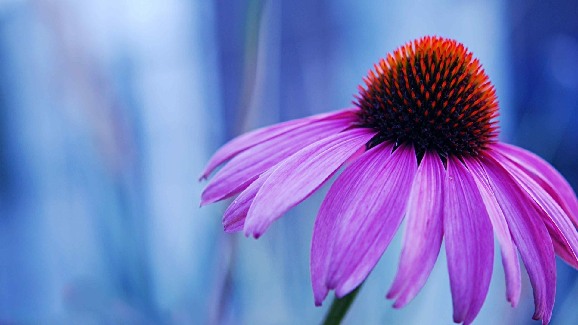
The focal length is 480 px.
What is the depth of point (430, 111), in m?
0.123
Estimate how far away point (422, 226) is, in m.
0.090
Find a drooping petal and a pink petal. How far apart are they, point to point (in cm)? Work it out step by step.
Drooping petal: at (525, 235), depth ≈ 10.5 cm
Pink petal: at (466, 242), depth ≈ 9.1 cm
Offset in the image plane ≈ 1.8 cm
Depth offset = 10.5 − 9.1 = 1.4 cm
Total distance = √(offset in the image plane² + depth offset²) = √(1.8² + 1.4²) = 2.3 cm
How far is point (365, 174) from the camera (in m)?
0.104
